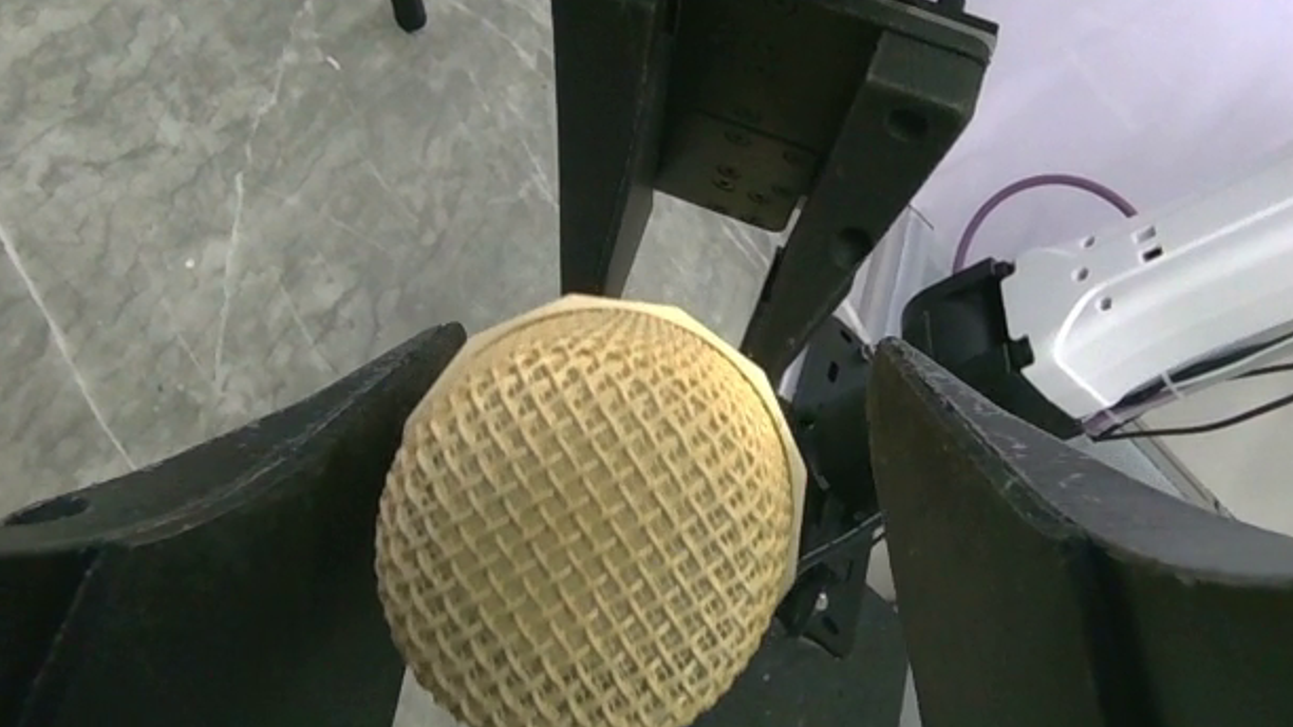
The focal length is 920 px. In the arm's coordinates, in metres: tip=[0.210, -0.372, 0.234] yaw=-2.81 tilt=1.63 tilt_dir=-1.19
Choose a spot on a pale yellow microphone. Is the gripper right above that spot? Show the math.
Pale yellow microphone: at (594, 482)
Spot straight below the gripper: (226, 684)
Gap right in the image: about -0.025 m (measured parallel to the ground, though from here the point appears right of the landing spot)
Gap up in the image: about -0.043 m (measured parallel to the ground, though from here the point appears above the landing spot)
Image right, in the arm's axes = (cos(yaw), sin(yaw)) = (cos(-2.81), sin(-2.81)) = (-0.946, -0.326)
Image up, in the arm's axes = (-sin(yaw), cos(yaw)) = (0.326, -0.946)
Move = gap right * image right + gap up * image up = -0.025 * (-0.946, -0.326) + (-0.043) * (0.326, -0.946) = (0.010, 0.049) m
Target = tip + move = (0.210, -0.372) + (0.010, 0.049) = (0.220, -0.323) m
Length of the move = sqrt(0.010^2 + 0.049^2) = 0.050 m
Lined up (within 0.02 m)? 0.050 >= 0.02, so no
